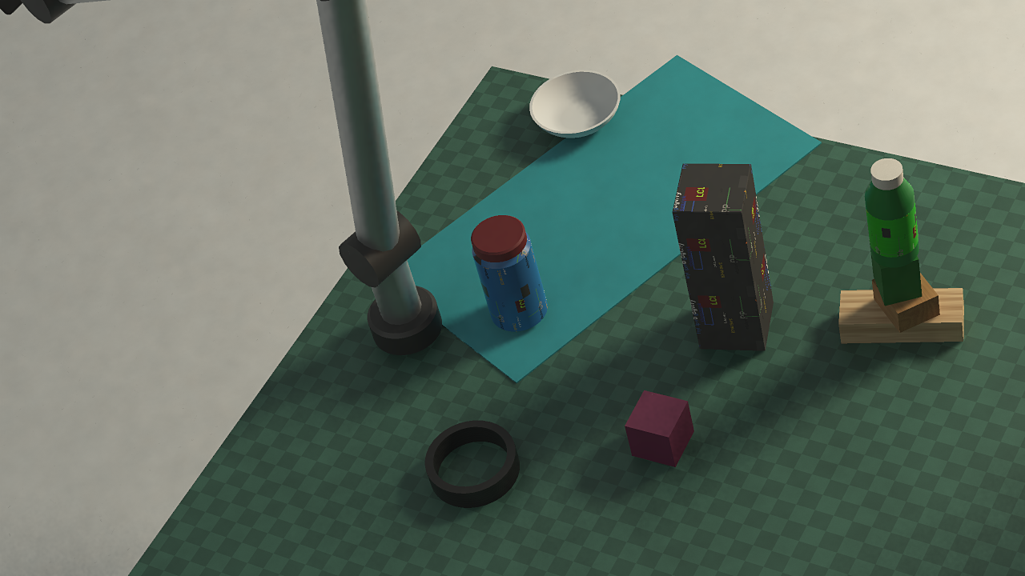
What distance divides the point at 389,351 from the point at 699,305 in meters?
0.35

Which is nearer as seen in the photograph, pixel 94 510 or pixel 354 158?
pixel 354 158

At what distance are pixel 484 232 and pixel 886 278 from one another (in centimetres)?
41.6

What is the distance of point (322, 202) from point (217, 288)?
0.22m

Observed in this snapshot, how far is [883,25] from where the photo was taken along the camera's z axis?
3.58 meters

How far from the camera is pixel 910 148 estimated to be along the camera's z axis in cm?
339.1

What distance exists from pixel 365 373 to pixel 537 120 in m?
0.38

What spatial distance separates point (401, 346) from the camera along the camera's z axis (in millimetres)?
2438

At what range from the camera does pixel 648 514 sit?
2.25m

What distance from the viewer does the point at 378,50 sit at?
3.77 metres

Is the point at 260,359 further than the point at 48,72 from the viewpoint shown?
No

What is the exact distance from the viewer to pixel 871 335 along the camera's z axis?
2.34 metres

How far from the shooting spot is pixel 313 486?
235.8 centimetres

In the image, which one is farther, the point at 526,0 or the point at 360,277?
the point at 526,0

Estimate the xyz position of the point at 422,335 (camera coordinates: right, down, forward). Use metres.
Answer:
(-0.095, 0.050, 2.435)

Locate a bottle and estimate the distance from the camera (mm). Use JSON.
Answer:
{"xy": [891, 215], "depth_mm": 2201}

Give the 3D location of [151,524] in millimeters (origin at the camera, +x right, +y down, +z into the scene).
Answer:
(-499, 327, 3181)

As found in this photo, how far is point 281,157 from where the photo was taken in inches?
143.38
